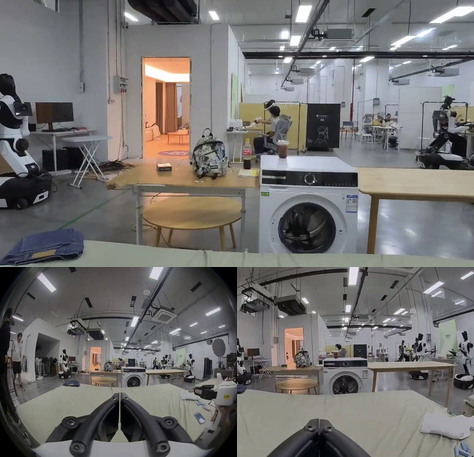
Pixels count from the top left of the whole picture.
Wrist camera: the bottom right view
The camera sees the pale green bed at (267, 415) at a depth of 585 mm.
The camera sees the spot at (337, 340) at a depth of 8348 mm.
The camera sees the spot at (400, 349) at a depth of 6959 mm.
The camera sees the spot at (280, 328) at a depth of 5903 mm.
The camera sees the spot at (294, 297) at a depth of 4529 mm.
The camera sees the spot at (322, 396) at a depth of 1023 mm.
